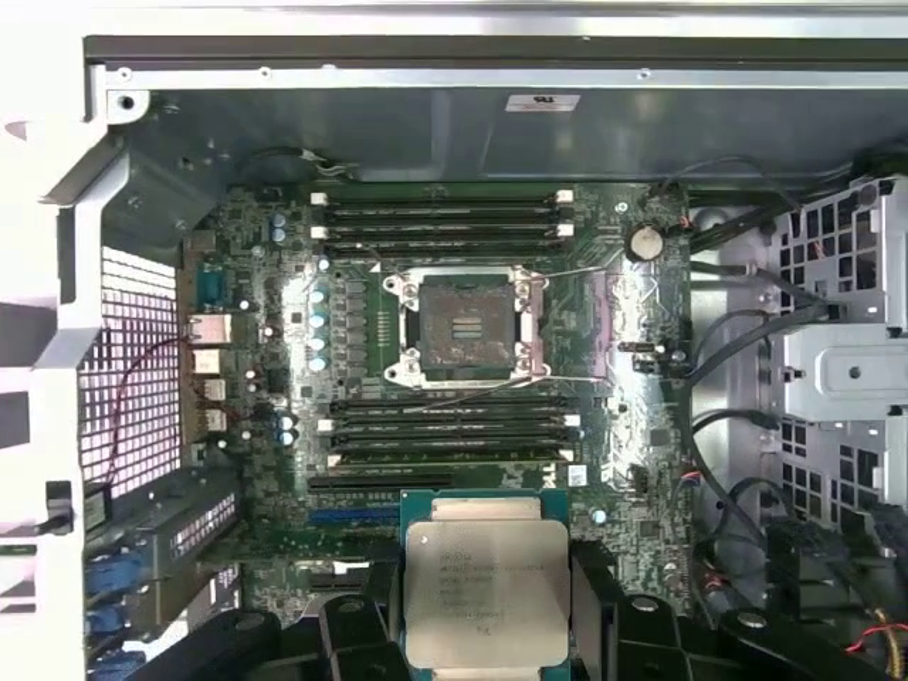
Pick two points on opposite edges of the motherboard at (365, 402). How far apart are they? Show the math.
Real size: about 29.6 cm
Opposite edges: (197, 402), (674, 402)
Size in the image = 674 - 197 = 477 px
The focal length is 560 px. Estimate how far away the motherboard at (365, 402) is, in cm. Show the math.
Distance from the camera = focal length * real size / size in the image = 560 * 29.6 / 477 = 34.8 cm
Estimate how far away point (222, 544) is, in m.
0.310
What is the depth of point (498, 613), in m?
0.141
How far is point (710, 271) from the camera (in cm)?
37.5
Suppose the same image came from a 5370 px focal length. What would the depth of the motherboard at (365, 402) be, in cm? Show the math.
Distance from the camera = focal length * real size / size in the image = 5370 * 29.6 / 477 = 333.2 cm
